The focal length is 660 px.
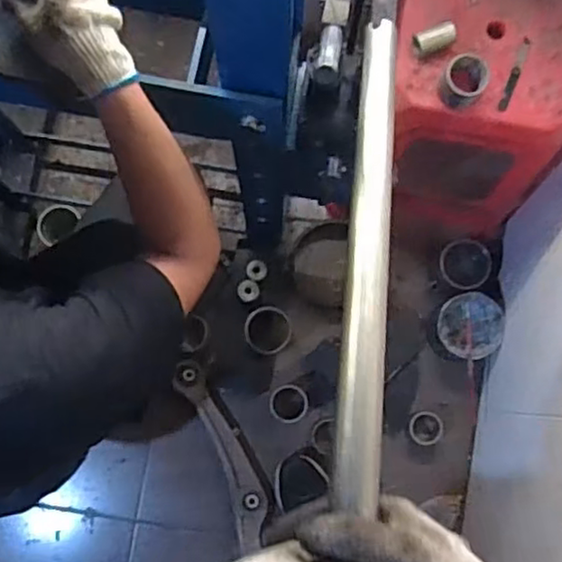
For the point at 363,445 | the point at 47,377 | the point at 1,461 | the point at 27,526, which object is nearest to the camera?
the point at 363,445

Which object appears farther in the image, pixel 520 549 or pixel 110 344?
pixel 520 549

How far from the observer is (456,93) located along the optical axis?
0.875m

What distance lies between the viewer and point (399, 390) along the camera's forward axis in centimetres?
122.3

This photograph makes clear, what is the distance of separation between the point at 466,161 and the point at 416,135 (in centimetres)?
34.6

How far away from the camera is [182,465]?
1.220 metres

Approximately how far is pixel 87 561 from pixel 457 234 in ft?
3.056

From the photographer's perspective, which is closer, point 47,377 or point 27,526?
point 47,377

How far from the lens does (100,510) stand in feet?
4.010

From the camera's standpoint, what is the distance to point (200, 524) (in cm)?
120.5

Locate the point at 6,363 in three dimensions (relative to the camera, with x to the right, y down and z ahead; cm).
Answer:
(-24.5, 7.6, 59.4)

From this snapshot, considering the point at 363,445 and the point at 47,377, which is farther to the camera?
the point at 47,377

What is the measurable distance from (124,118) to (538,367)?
684 mm

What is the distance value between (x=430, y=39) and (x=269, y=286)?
1.790ft

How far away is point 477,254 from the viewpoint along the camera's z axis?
47.94 inches

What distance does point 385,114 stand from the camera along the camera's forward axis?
0.584 metres

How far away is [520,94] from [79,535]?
3.471 ft

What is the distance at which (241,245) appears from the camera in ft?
4.120

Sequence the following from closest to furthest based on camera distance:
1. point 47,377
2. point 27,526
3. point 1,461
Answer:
1. point 47,377
2. point 1,461
3. point 27,526

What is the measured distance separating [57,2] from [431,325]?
0.862m

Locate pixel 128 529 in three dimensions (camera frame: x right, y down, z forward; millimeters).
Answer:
(-285, 469, 1214)

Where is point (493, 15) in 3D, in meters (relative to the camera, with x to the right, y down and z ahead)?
(0.295, -0.361, 0.936)

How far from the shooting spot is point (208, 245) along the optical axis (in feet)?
2.370
